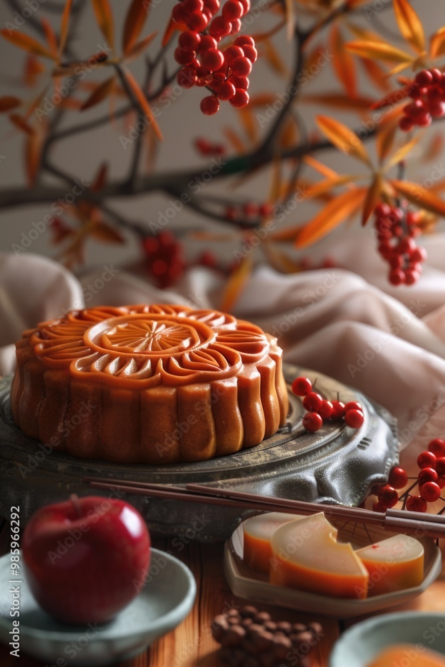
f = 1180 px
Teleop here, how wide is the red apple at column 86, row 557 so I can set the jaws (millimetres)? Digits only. 67
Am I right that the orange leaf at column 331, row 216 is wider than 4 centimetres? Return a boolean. False
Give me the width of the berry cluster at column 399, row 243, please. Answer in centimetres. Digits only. 3
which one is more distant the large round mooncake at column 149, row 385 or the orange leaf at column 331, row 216 orange leaf
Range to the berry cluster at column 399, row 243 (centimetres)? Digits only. 85
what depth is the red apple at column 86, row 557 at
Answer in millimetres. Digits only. 593
